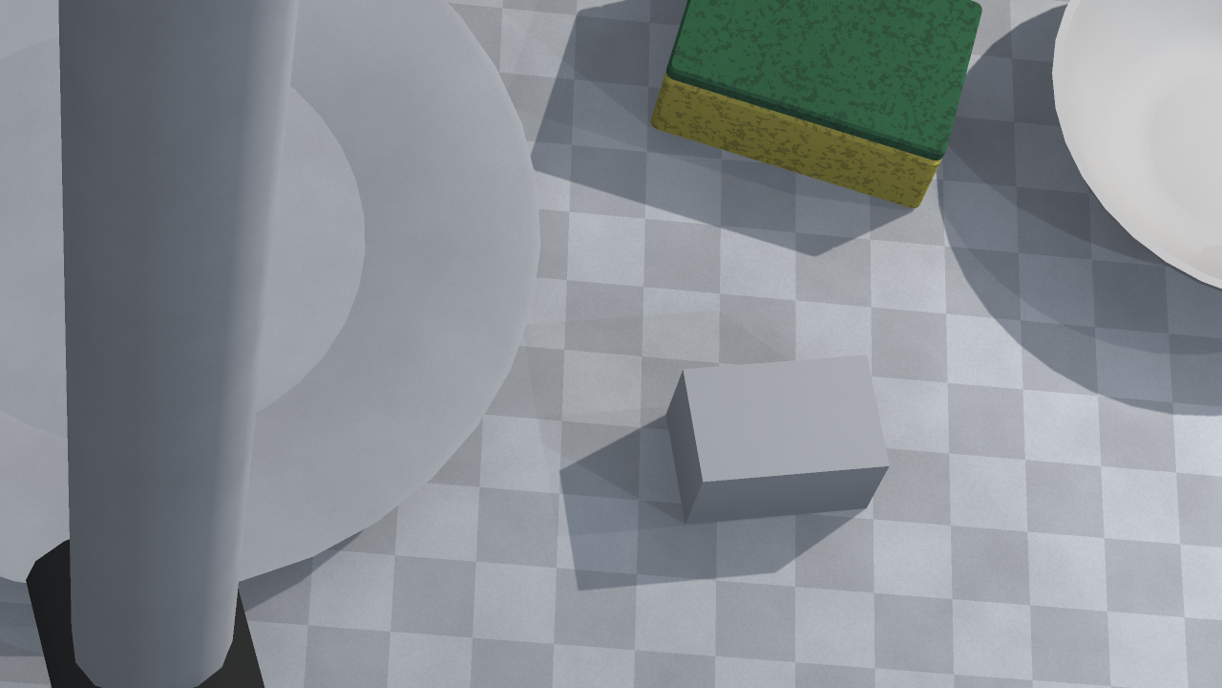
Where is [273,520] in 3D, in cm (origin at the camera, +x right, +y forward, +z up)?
(-10.0, 97.1, -5.2)

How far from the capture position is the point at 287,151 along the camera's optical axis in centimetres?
103.8

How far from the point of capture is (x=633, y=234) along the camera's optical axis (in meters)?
1.05

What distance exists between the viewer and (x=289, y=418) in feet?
3.27

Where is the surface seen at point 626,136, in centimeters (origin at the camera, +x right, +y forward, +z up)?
(0.5, 106.3, 6.8)

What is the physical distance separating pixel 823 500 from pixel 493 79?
0.17 meters

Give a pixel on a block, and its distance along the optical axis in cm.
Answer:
(776, 439), 98.6 cm

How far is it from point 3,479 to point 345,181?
0.489 feet

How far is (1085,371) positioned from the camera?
104.9 cm

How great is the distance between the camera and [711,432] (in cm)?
98.4

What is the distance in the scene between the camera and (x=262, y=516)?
972 mm

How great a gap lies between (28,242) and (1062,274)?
13.07 inches

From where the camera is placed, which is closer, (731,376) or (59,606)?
(59,606)

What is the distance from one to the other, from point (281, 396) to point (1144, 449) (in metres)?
0.28

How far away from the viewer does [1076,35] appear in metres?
1.07

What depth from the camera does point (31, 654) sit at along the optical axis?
958 millimetres

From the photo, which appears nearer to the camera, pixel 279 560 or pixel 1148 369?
pixel 279 560

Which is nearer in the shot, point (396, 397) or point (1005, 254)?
point (396, 397)
